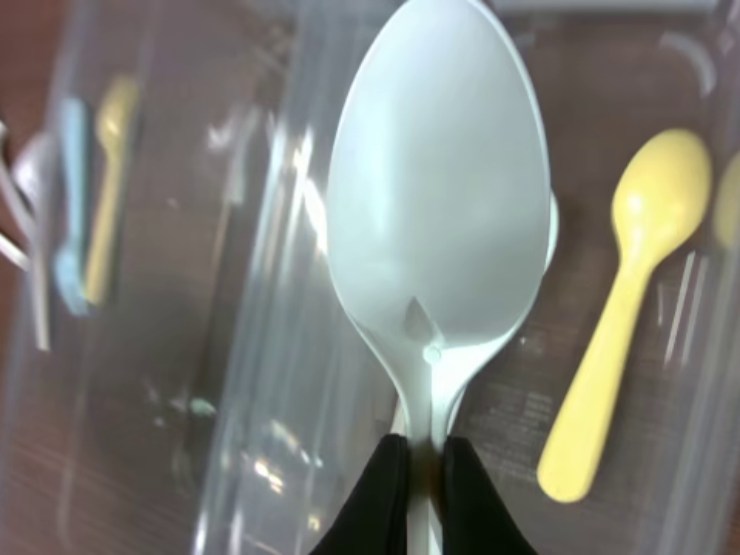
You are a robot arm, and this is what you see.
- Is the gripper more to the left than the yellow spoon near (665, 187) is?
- Yep.
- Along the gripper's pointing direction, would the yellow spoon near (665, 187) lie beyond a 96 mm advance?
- Yep.
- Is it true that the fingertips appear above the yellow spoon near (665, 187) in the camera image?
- Nope.
